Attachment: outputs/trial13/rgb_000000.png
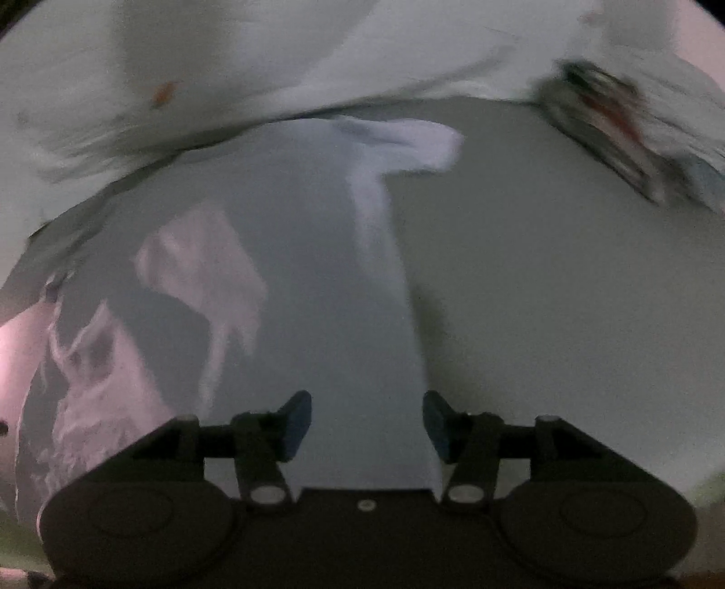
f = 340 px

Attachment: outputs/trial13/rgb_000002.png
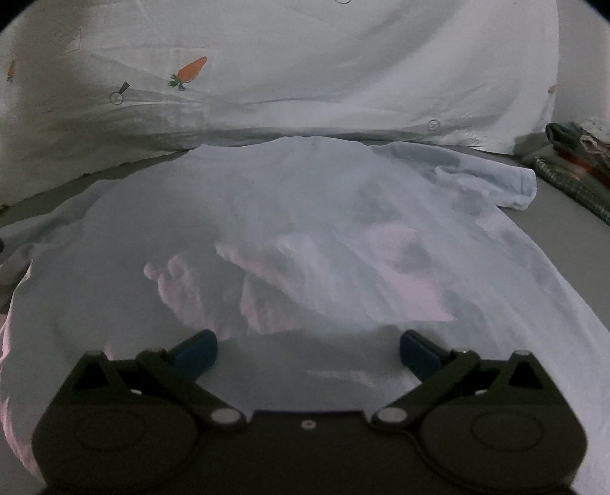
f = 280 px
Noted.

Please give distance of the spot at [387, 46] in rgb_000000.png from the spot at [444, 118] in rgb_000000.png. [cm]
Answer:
16.3
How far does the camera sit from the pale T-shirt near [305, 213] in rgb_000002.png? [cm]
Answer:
26.1
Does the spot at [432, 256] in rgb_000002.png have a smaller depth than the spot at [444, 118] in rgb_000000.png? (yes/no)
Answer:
yes
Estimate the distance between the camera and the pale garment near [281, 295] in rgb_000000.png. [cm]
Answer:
30.1
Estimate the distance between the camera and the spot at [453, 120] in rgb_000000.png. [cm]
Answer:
49.6
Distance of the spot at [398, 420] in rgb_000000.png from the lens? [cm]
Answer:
21.8
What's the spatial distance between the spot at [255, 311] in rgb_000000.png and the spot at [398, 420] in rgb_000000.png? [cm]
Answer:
16.1
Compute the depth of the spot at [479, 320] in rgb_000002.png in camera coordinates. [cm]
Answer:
16.1
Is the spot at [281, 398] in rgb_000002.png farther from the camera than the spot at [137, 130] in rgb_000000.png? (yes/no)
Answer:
no
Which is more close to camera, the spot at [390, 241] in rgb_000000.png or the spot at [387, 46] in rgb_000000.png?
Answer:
spot at [390, 241] in rgb_000000.png
